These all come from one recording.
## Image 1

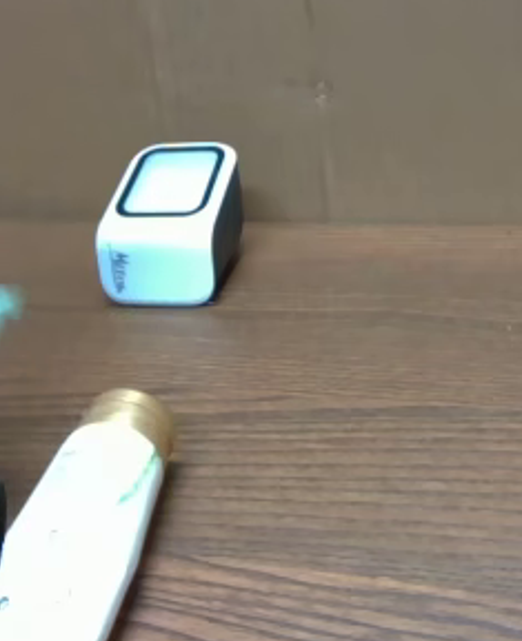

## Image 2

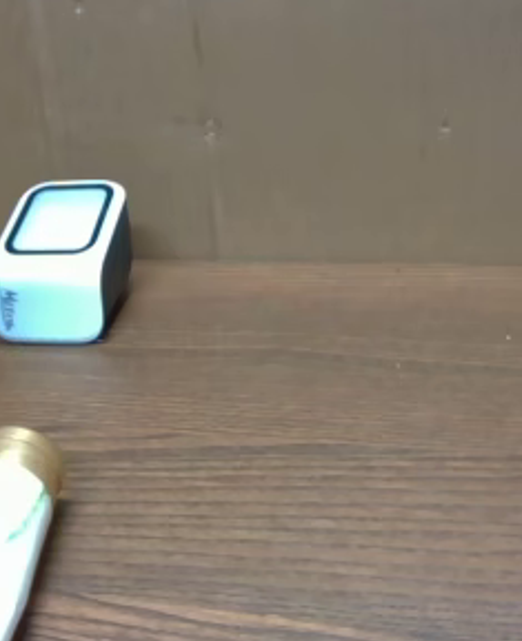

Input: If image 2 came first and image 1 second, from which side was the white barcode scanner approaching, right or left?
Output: left
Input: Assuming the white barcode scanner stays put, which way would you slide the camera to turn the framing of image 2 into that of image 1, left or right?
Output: left
